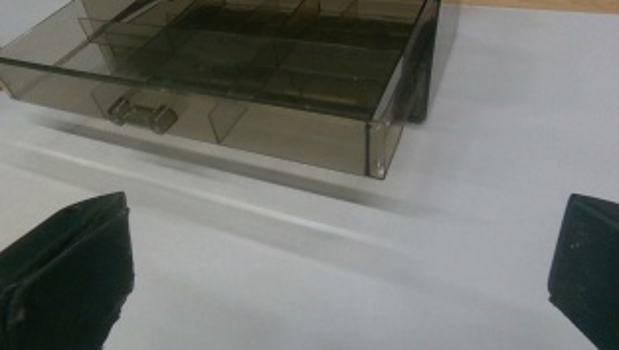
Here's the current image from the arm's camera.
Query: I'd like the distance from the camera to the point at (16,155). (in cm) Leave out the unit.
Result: 25.6
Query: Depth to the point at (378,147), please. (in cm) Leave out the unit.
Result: 16.9
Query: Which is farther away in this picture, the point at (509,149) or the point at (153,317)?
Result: point at (509,149)
